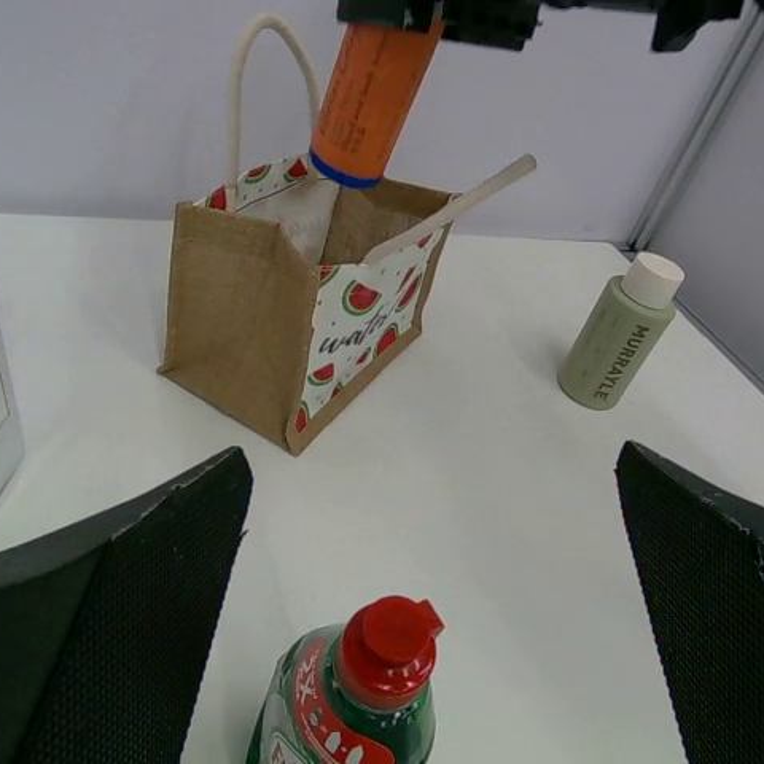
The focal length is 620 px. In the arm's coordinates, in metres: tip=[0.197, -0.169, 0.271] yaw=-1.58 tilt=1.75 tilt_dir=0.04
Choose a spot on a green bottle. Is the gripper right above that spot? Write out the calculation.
Green bottle: at (355, 701)
Spot straight below the gripper: (375, 602)
Offset right in the image ≈ 0.000 m
Offset up in the image ≈ -0.020 m
Image right, in the arm's axes = (cos(yaw), sin(yaw)) = (cos(-1.58), sin(-1.58)) = (-0.009, -1.000)
Image up, in the arm's axes = (-sin(yaw), cos(yaw)) = (1.000, -0.009)
Move = offset right * image right + offset up * image up = 0.000 * (-0.009, -1.000) + (-0.020) * (1.000, -0.009) = (-0.020, 0.000) m
Target = tip + move = (0.197, -0.169) + (-0.020, 0.000) = (0.177, -0.169) m
Distance to move = sqrt((-0.020)^2 + 0.000^2) = 0.02000 m
Lined up (within 0.02 m)? 0.02000 >= 0.02, so no
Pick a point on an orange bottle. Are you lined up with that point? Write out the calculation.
Orange bottle: at (371, 96)
Spot straight below the gripper: (375, 602)
Offset right in the image ≈ -0.039 m
Offset up in the image ≈ 0.305 m
Image right, in the arm's axes = (cos(yaw), sin(yaw)) = (cos(-1.58), sin(-1.58)) = (-0.009, -1.000)
Image up, in the arm's axes = (-sin(yaw), cos(yaw)) = (1.000, -0.009)
Move = offset right * image right + offset up * image up = -0.039 * (-0.009, -1.000) + 0.305 * (1.000, -0.009) = (0.305, 0.036) m
Target = tip + move = (0.197, -0.169) + (0.305, 0.036) = (0.502, -0.133) m
Distance to move = sqrt(0.305^2 + 0.036^2) = 0.307 m
Lined up (within 0.02 m)? 0.307 >= 0.02, so no
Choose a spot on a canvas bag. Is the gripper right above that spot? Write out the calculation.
Canvas bag: at (244, 335)
Spot straight below the gripper: (375, 602)
Offset right in the image ≈ -0.091 m
Offset up in the image ≈ 0.263 m
Image right, in the arm's axes = (cos(yaw), sin(yaw)) = (cos(-1.58), sin(-1.58)) = (-0.009, -1.000)
Image up, in the arm's axes = (-sin(yaw), cos(yaw)) = (1.000, -0.009)
Move = offset right * image right + offset up * image up = -0.091 * (-0.009, -1.000) + 0.263 * (1.000, -0.009) = (0.264, 0.089) m
Target = tip + move = (0.197, -0.169) + (0.264, 0.089) = (0.461, -0.080) m
Distance to move = sqrt(0.264^2 + 0.089^2) = 0.279 m
Lined up (within 0.02 m)? 0.279 >= 0.02, so no
